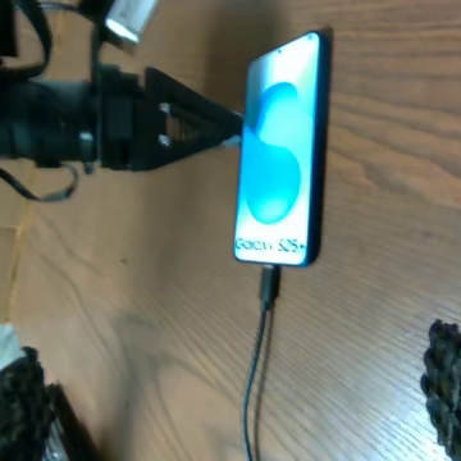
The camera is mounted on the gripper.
Give me the longest visible dimension of the phone at (278, 224). Tell me briefly.

6.1 inches end to end.

In this picture, how far from the camera is the phone at (278, 224)? Tell me briefly.

Looks like 11.1 inches.

